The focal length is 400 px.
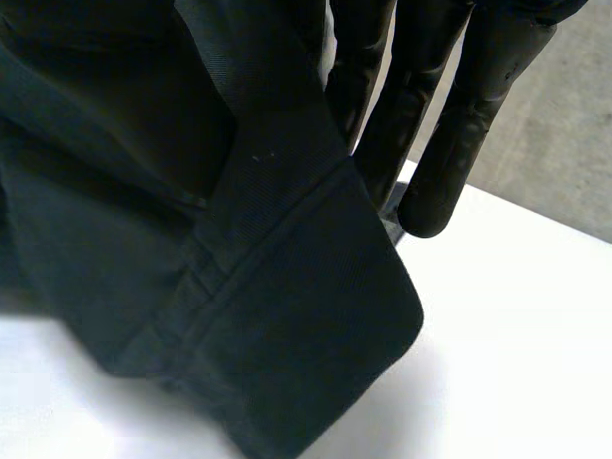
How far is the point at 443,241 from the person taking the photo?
0.40 meters

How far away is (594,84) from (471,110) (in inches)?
21.44

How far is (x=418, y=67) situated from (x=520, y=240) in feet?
1.33

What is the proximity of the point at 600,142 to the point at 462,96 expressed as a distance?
54.4 centimetres

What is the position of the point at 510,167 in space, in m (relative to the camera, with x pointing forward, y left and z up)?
(0.602, -0.313, 0.095)

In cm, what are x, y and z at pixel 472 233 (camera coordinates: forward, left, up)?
(44.1, -18.6, -0.4)

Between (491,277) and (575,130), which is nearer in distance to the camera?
(491,277)

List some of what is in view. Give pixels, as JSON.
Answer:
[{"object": "stitched hem", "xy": [306, 279]}]

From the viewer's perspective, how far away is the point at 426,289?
30.8 centimetres

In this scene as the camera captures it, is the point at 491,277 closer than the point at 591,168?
Yes

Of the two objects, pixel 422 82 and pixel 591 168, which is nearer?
pixel 422 82

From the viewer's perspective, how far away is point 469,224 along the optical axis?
46.3 centimetres

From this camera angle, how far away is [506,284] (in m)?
0.34

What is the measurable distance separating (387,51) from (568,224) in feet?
1.32

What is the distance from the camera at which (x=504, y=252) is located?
0.41 metres

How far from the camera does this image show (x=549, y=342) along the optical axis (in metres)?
0.28

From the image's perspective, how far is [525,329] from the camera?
287mm

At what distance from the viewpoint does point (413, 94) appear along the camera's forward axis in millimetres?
128
